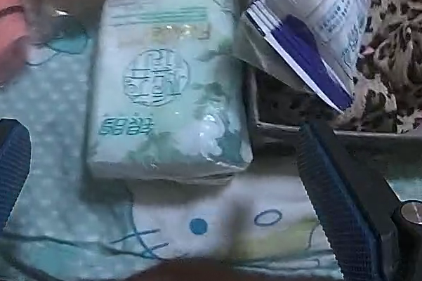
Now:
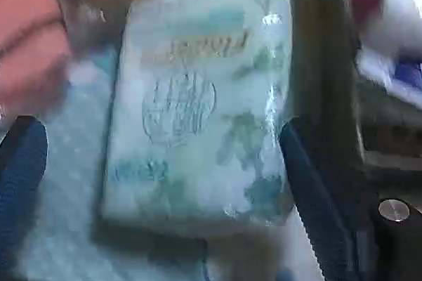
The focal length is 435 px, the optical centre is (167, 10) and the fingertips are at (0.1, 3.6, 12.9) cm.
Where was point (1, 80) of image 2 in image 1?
out of view
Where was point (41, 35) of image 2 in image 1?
[5, 20]
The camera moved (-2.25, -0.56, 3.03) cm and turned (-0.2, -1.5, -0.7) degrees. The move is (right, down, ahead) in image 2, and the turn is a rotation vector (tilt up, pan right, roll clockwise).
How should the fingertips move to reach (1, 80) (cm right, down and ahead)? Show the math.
Same point in image 1: out of view, so can't triangulate
Depth by eye ≈ 13.9 cm
Right of the camera ≈ -5.7 cm
Down from the camera ≈ 2.4 cm
From the fingertips = (right, down, depth) - fingertips = (-5.7, 2.4, 13.9) - (0.1, 3.6, 12.9) = (-5.8, -1.2, 1.0) cm
Would the fingertips close on that exact spot? no
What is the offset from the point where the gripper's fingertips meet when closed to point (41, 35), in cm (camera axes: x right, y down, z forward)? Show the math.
Same point in image 1: (5, 20)
Lens distortion: too large to triangulate
Depth by eye ≈ 14.6 cm
Right of the camera ≈ -4.4 cm
Down from the camera ≈ 0.9 cm
From the fingertips = (right, down, depth) - fingertips = (-4.4, 0.9, 14.6) - (0.1, 3.6, 12.9) = (-4.5, -2.7, 1.7) cm
Would the fingertips close on that exact spot? no
